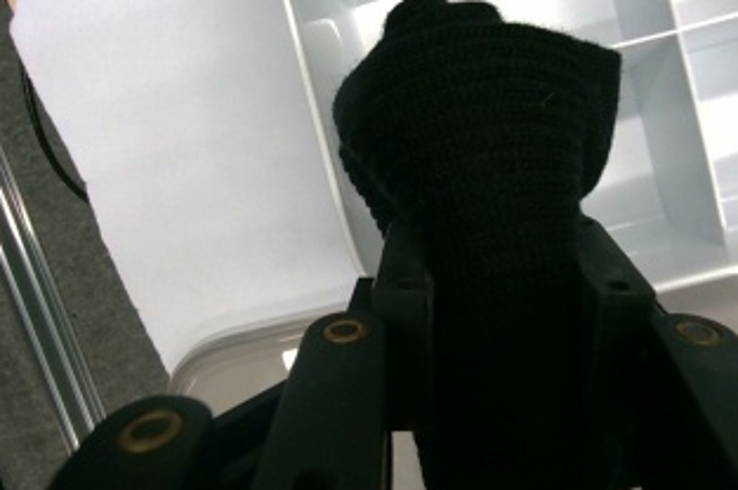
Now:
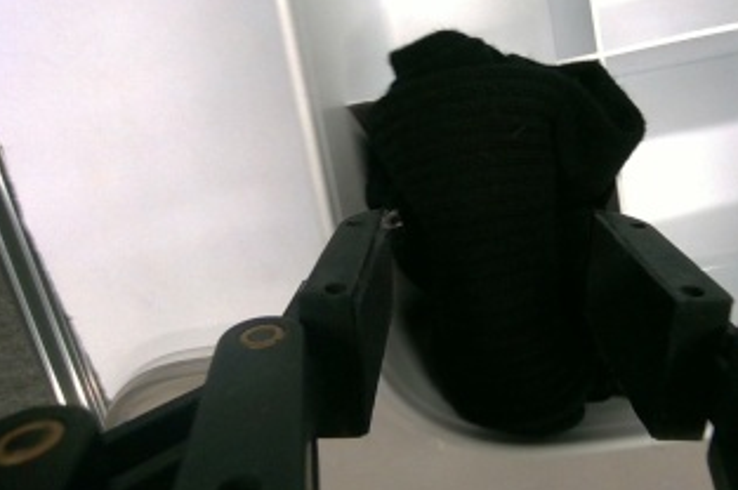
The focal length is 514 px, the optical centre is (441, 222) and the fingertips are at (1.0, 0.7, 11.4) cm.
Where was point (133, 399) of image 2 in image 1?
[189, 368]
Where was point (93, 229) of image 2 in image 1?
[154, 238]
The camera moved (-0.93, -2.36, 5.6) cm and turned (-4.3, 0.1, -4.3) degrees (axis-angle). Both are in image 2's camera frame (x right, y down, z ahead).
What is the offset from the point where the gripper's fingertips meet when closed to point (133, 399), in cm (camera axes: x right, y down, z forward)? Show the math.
Match in image 1: (189, 368)
Lens distortion: small
Corrected for the turn = (189, 368) rotated by (4.3, -0.1, 4.3) degrees = (183, 308)
Parallax in y = 308 - 399 = -91 px
Pixels from centre = 308 - 222 = 86 px
Depth = (focal length × move down - pixels from centre × move ahead) / parallax = (514 × (-2.36) - 86 × 5.6) / (-91) = (-1213.04 - 481.6) / (-91) = -1694.64 / (-91) = 18.6 cm
Right of the camera ≈ -11.3 cm
Down from the camera ≈ 6.5 cm
Offset = (right, down, depth) - fingertips = (-11.3, 6.5, 18.6) - (1.0, 0.7, 11.4) = (-12.3, 5.8, 7.2) cm
Would the fingertips close on that exact spot? no
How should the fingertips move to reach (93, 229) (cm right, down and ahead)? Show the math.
Match in image 1: (154, 238)
Lens distortion: small
Corrected for the turn = (154, 238) rotated by (4.3, -0.1, 4.3) degrees = (153, 178)
Parallax in x = 153 - 93 = 60 px
Pixels from centre = 153 - 441 = -288 px
Depth = (focal length × move right - pixels from centre × move ahead) / parallax = (514 × (-0.93) - (-288) × 5.6) / 60 = (-478.02 - (-1612.8)) / 60 = 1134.78 / 60 = 18.9 cm
Right of the camera ≈ -13.0 cm
Down from the camera ≈ 0.3 cm
Offset = (right, down, depth) - fingertips = (-13.0, 0.3, 18.9) - (1.0, 0.7, 11.4) = (-14.0, -0.4, 7.5) cm
Would the fingertips close on that exact spot? no
